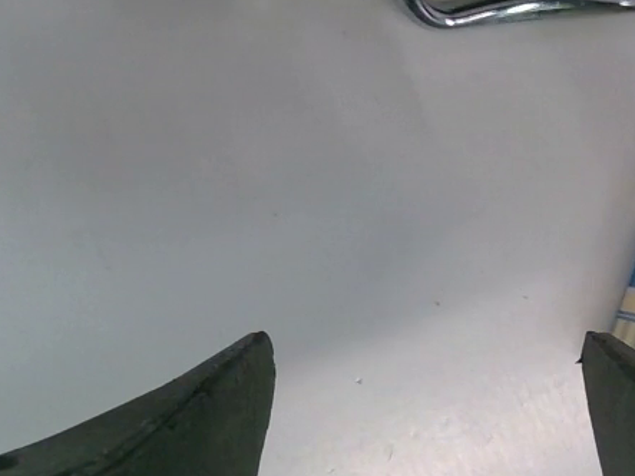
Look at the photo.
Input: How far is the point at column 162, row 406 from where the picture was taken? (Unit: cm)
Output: Close to 10.3 centimetres.
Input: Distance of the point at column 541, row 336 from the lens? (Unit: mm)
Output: About 211 millimetres from the camera.
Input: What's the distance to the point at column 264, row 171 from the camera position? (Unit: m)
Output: Roughly 0.208 metres.
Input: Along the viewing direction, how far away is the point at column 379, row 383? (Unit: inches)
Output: The camera is 8.2 inches from the point at column 379, row 383.
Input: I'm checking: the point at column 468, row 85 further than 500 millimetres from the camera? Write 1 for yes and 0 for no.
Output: 0
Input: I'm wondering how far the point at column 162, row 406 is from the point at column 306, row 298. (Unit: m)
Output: Approximately 0.107 metres.
